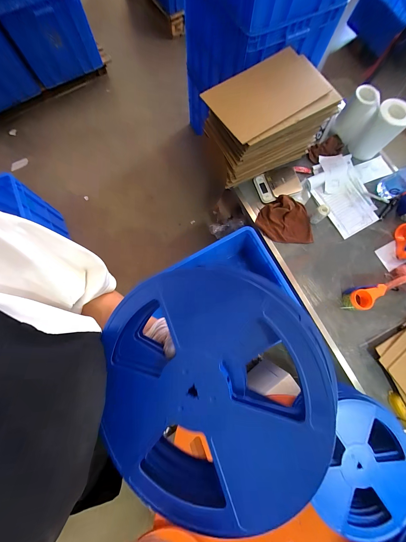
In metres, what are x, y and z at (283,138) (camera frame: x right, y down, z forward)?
(0.312, -0.513, 0.786)

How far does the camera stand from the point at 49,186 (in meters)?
1.561

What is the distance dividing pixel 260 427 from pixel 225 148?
34.21 inches

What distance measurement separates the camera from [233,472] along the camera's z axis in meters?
0.249

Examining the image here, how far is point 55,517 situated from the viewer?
0.195 metres

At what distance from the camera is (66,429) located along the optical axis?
212mm

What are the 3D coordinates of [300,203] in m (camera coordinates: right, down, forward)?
(0.455, -0.314, 0.939)

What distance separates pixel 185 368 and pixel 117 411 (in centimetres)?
13.9

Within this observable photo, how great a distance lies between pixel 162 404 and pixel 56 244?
0.853 feet

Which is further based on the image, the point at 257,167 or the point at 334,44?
the point at 334,44

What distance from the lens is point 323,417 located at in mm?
225

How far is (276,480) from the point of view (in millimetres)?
235

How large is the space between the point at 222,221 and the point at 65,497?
1.258m

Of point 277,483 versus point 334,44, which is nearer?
point 277,483

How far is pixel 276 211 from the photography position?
2.926 feet

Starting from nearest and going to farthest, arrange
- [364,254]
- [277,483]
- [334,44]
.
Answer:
[277,483], [364,254], [334,44]

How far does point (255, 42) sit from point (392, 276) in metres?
1.078

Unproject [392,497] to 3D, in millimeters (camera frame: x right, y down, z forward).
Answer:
(508, 606, 543)

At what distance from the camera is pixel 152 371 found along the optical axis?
0.296m

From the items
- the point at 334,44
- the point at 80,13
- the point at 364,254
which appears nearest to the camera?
the point at 364,254

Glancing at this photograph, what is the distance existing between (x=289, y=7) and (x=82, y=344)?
111.0 centimetres

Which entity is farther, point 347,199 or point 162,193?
point 162,193

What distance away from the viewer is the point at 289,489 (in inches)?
9.00
